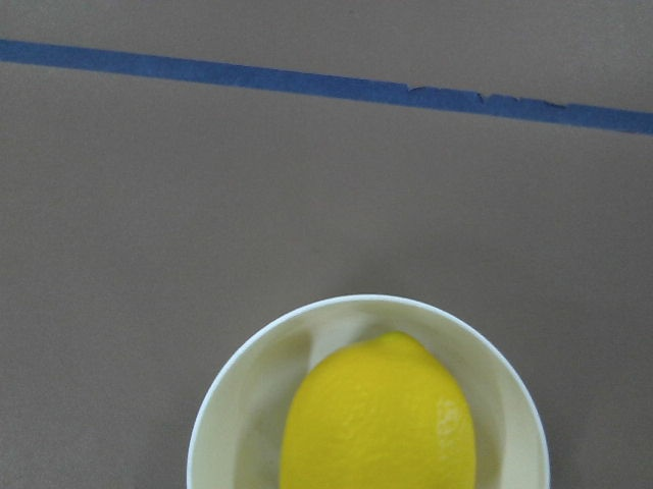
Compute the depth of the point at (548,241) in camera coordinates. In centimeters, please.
About 22.6 centimeters
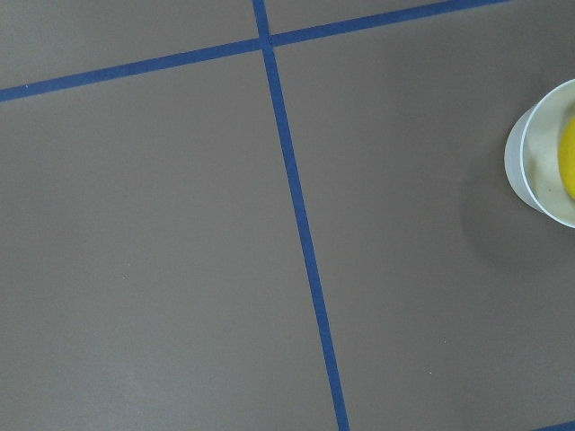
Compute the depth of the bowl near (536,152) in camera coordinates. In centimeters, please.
About 38.5 centimeters
